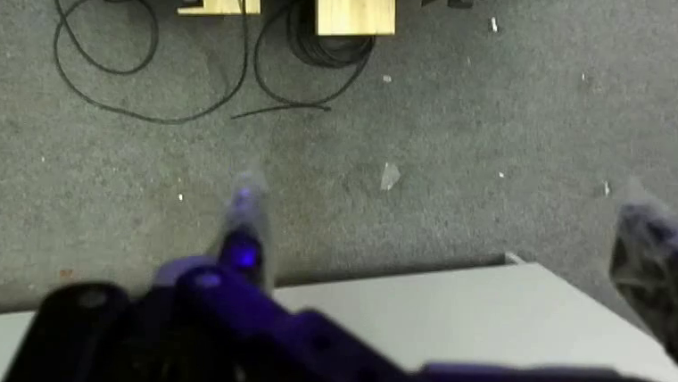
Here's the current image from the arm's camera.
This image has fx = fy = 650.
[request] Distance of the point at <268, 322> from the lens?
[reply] 3.9 in
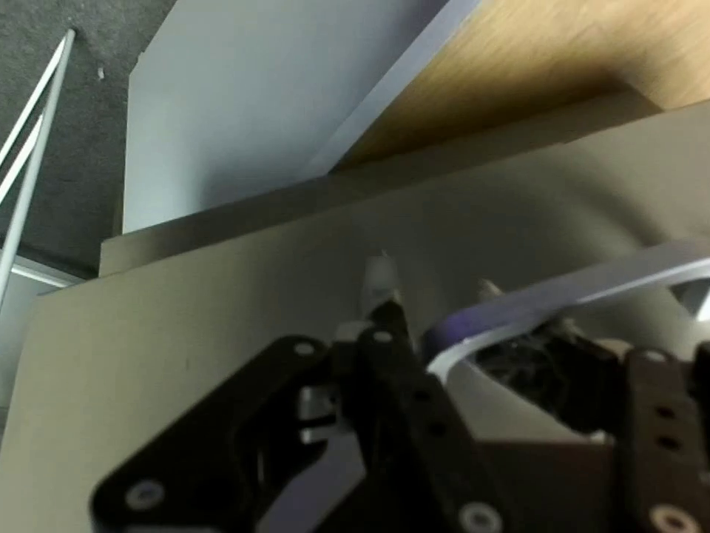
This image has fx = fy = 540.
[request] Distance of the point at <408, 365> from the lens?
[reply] 4.5 in
